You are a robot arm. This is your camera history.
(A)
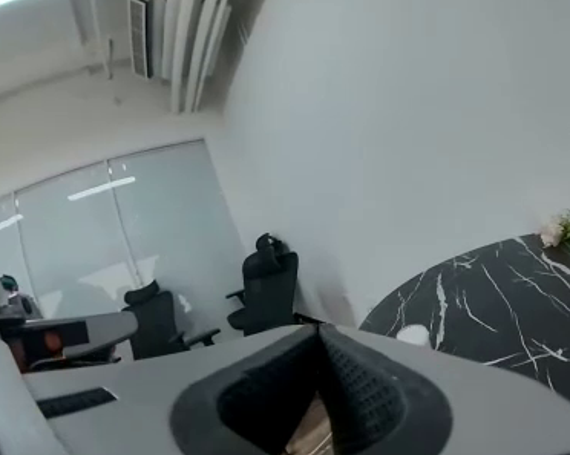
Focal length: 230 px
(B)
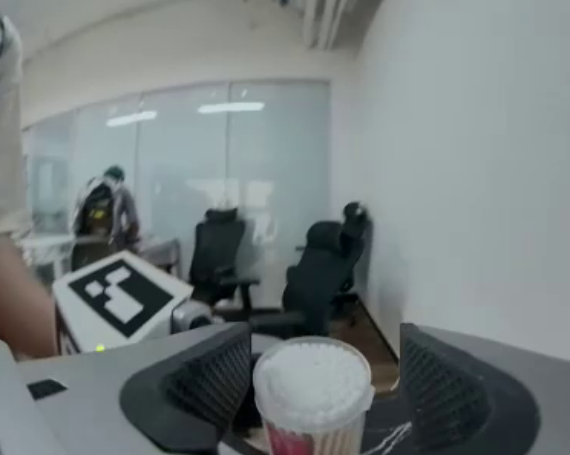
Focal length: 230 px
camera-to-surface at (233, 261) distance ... 7 feet
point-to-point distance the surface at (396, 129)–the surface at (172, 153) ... 7 feet
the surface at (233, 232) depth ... 7 feet
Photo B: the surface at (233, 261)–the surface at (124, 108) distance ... 8 feet
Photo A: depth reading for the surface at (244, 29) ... 5 feet
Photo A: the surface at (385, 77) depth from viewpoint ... 3 feet
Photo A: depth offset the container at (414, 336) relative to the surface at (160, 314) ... -5 feet
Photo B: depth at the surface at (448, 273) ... 3 feet
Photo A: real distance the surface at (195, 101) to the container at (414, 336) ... 10 feet
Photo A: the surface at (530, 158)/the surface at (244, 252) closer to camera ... the surface at (530, 158)
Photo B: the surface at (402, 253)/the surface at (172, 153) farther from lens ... the surface at (172, 153)
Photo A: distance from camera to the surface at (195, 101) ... 8 feet
